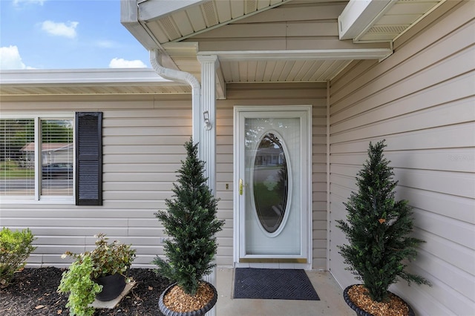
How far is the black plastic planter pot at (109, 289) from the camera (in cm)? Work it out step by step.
Opposite edges: (95, 282), (125, 282)
True span ≈ 30.8 cm
Apparent span = 125 − 95 = 30 px
Focal length ≈ 210 px
Depth = focal length × true span ÷ apparent span = 210 × 30.8 ÷ 30 = 215.6 cm
